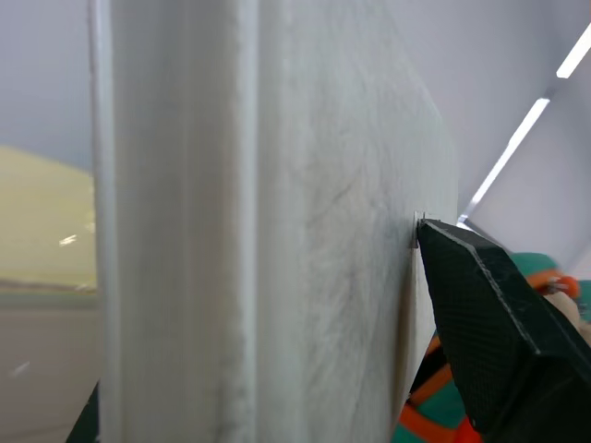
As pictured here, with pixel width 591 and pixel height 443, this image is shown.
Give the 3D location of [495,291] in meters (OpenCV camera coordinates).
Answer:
(0.035, 0.012, 0.063)

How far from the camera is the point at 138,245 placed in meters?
0.056

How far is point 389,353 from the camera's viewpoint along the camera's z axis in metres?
0.088

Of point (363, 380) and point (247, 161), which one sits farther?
point (363, 380)

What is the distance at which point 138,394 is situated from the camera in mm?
56

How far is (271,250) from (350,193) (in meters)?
0.021

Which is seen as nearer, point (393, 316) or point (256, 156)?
point (256, 156)

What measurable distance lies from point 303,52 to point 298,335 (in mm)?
47

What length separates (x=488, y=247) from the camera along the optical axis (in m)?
0.074

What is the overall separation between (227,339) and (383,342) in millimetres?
46

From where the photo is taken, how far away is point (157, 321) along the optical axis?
5.5 centimetres

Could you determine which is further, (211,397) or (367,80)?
(367,80)

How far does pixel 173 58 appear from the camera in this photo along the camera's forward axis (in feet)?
0.182

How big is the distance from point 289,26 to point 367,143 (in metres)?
0.028

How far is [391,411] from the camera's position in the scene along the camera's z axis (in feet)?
0.301

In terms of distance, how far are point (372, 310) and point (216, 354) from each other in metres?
0.037

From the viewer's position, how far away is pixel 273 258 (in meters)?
0.055

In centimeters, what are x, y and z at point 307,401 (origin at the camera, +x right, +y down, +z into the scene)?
(0.2, 3.1, 6.3)

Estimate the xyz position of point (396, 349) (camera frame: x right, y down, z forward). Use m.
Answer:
(0.026, 0.033, 0.093)

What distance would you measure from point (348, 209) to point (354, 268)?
11 millimetres

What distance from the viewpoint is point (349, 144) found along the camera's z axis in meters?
0.068
